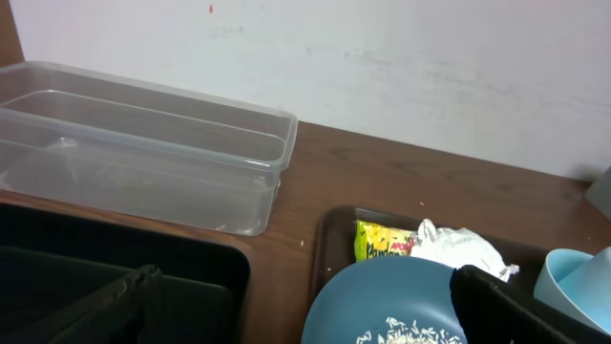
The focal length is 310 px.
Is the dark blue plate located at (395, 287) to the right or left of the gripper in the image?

right

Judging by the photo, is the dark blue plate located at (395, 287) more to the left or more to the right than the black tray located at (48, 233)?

right

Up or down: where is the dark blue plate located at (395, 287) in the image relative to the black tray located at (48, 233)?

down

